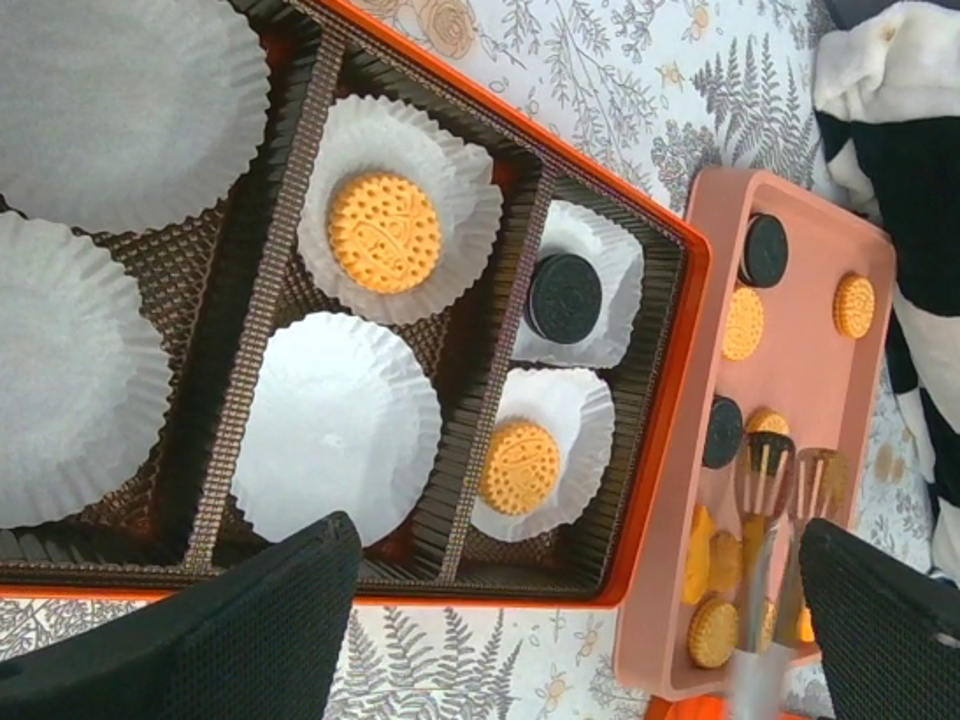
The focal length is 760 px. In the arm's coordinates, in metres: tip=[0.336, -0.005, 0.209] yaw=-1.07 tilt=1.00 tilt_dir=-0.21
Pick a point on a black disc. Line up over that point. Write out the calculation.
Black disc: at (725, 420)
Spot straight below the gripper: (220, 414)
Error right in the picture ≈ 0.295 m
Error up in the picture ≈ -0.034 m
Picture right, in the arm's axes = (cos(yaw), sin(yaw)) = (cos(-1.07), sin(-1.07)) = (0.480, -0.877)
Picture up, in the arm's axes = (-sin(yaw), cos(yaw)) = (0.877, 0.480)
Move = error right × picture right + error up × picture up = 0.295 × (0.480, -0.877) + (-0.034) × (0.877, 0.480) = (0.112, -0.275) m
Goal = tip + move = (0.336, -0.005) + (0.112, -0.275) = (0.448, -0.280) m
Length of the move = √(0.112² + (-0.275)²) = 0.297 m
Lined up already (within 0.02 m)? 0.297 ≥ 0.02, so no
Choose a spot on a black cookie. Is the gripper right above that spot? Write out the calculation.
Black cookie: at (564, 299)
Spot straight below the gripper: (220, 414)
Error right in the picture ≈ 0.167 m
Error up in the picture ≈ 0.042 m
Picture right, in the arm's axes = (cos(yaw), sin(yaw)) = (cos(-1.07), sin(-1.07)) = (0.480, -0.877)
Picture up, in the arm's axes = (-sin(yaw), cos(yaw)) = (0.877, 0.480)
Move = error right × picture right + error up × picture up = 0.167 × (0.480, -0.877) + 0.042 × (0.877, 0.480) = (0.117, -0.126) m
Goal = tip + move = (0.336, -0.005) + (0.117, -0.126) = (0.453, -0.131) m
Length of the move = √(0.117² + (-0.126)²) = 0.172 m
Lined up (within 0.02 m)? 0.172 ≥ 0.02, so no
